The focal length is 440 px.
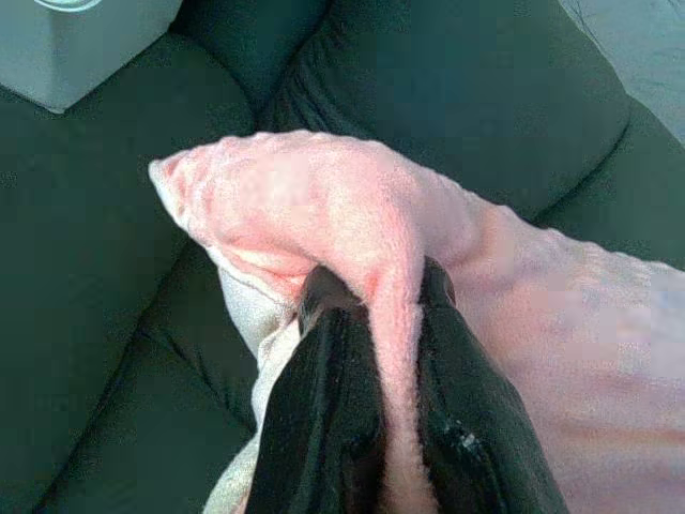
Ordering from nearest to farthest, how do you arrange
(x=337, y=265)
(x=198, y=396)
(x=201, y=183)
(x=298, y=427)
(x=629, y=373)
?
(x=298, y=427) < (x=337, y=265) < (x=629, y=373) < (x=201, y=183) < (x=198, y=396)

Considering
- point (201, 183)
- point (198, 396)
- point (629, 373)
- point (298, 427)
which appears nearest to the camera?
point (298, 427)

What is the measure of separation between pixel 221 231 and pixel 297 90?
52.8 centimetres

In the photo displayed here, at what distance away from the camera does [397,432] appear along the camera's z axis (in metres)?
0.064

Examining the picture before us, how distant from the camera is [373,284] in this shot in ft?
0.251

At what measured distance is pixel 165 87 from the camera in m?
0.441

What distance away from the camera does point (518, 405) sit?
0.210ft

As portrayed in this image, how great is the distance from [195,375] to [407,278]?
15.41 inches

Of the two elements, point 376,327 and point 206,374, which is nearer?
point 376,327

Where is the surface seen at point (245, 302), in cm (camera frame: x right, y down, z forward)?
(-3.1, 1.4, 13.0)

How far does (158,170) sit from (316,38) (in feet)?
1.664

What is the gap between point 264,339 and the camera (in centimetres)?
12.7

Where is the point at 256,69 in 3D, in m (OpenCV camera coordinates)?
(-0.128, -0.259, 0.588)

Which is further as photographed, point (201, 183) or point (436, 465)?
point (201, 183)

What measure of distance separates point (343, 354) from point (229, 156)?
10.5cm

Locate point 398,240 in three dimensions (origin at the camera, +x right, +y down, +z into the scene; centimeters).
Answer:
(0.9, -0.3, 7.9)

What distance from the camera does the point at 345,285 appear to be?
8.4 cm

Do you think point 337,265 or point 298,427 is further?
point 337,265

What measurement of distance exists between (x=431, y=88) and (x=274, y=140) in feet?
1.606

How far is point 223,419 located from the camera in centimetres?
40.4

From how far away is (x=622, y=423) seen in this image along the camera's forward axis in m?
0.102

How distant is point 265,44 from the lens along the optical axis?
0.578 meters
